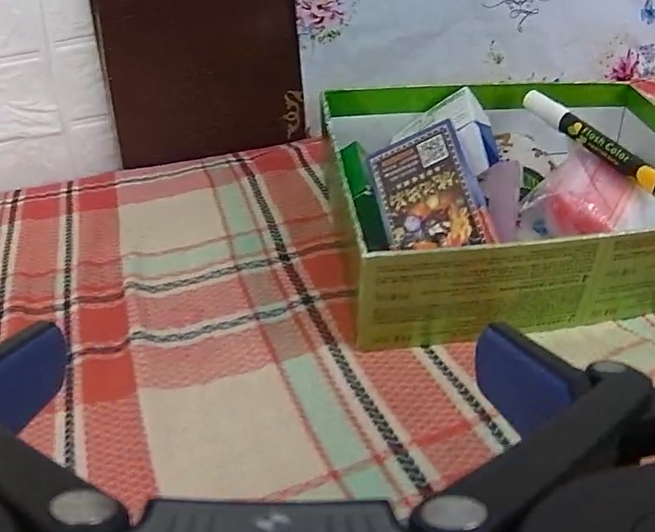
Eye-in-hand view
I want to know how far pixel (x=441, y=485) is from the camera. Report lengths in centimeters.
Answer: 27.5 cm
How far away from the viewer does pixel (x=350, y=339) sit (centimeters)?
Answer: 35.6 cm
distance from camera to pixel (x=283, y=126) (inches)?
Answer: 22.4 in
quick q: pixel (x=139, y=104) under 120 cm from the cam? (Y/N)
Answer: Y
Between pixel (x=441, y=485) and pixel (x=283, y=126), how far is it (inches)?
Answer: 15.1 in
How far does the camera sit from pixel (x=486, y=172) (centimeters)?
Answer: 38.0 cm
